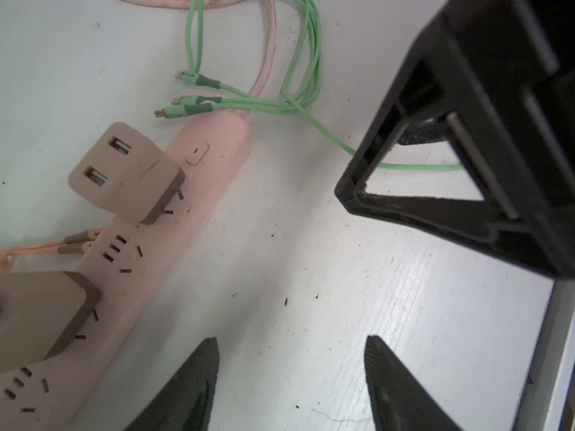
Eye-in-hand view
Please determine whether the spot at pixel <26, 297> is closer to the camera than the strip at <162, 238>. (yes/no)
Yes
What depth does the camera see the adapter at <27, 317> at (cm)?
12 centimeters
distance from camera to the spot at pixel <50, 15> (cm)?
23 centimeters
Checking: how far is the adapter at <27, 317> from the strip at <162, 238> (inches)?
3 inches
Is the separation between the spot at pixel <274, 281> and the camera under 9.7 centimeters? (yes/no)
No
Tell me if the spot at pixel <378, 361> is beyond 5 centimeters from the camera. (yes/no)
Yes
